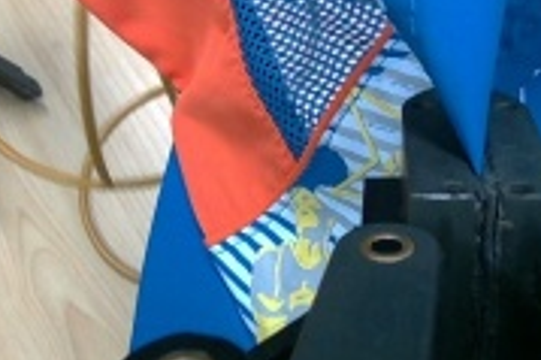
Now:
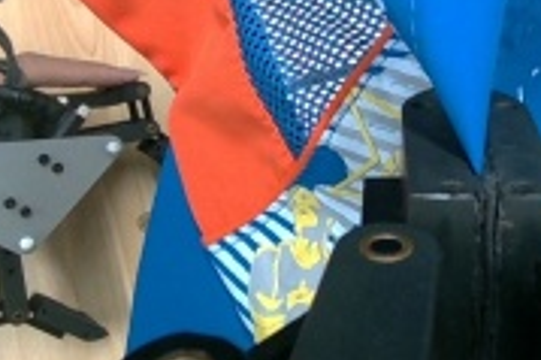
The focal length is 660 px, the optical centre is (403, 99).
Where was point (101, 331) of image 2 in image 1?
out of view
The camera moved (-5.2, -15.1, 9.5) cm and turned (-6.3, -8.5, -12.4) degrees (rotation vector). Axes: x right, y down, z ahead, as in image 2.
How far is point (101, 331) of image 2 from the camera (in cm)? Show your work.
In image 1: out of view, so can't triangulate
Depth: about 35.0 cm
